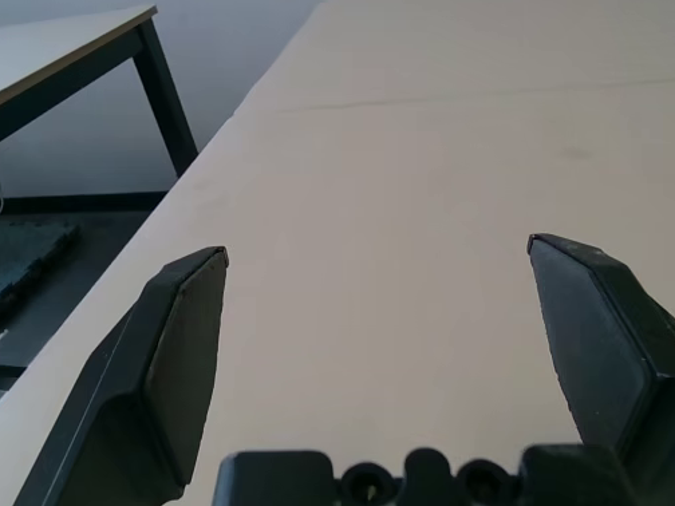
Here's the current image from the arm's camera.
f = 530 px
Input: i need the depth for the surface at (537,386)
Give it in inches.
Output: ~9.0 in
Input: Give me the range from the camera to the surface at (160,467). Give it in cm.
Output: ~8.8 cm
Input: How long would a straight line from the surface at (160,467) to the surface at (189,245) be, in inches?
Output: ~11.8 in
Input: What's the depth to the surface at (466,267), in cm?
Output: ~30.3 cm
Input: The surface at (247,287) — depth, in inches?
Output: ~12.8 in
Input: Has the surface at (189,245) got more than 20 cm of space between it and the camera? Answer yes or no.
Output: Yes
